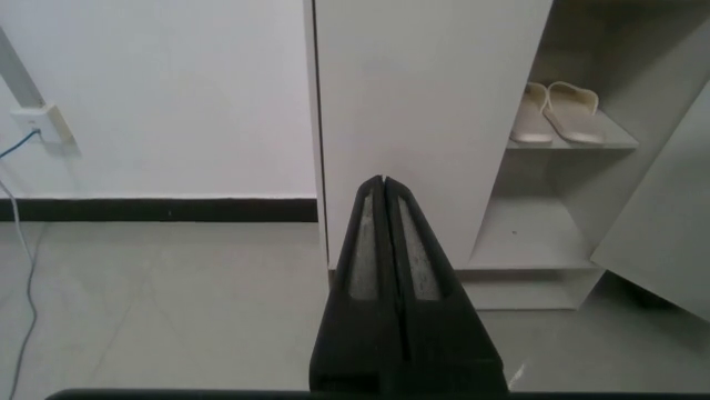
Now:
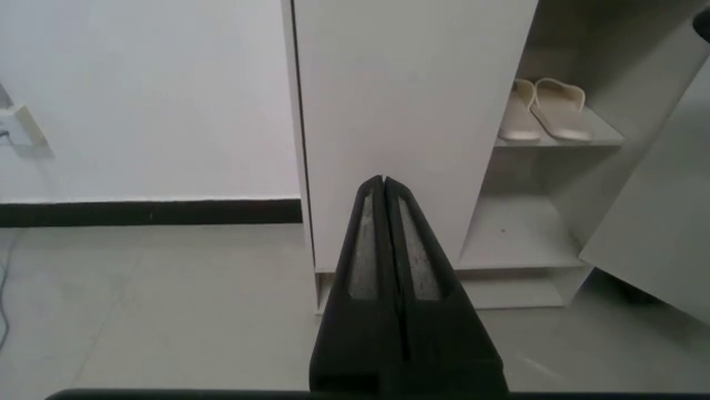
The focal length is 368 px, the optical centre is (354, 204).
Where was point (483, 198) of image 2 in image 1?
[494, 199]
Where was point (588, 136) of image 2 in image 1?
[600, 139]
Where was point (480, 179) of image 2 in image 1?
[492, 180]
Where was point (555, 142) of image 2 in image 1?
[567, 145]
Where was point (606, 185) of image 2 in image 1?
[618, 188]
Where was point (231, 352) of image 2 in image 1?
[245, 346]
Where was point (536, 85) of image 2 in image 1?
[549, 88]
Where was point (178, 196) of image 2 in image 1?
[196, 193]
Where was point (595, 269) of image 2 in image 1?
[607, 272]
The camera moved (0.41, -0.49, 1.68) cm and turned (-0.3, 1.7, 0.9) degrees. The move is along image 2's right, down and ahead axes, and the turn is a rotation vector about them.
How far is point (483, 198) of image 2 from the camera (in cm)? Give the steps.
In image 1: (494, 199)
Lens distortion: small
Corrected for the turn = (494, 199) rotated by (0.3, -1.7, -0.9) degrees = (482, 195)
Parallax in y = 195 - 198 = -3 px, too small to triangulate
Depth ≈ 79.9 cm
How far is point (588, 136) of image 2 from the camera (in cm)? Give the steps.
In image 1: (600, 139)
Lens distortion: small
Corrected for the turn = (600, 139) rotated by (0.3, -1.7, -0.9) degrees = (584, 135)
Parallax in x = 584 - 588 = -4 px, too small to triangulate
Depth ≈ 56.7 cm
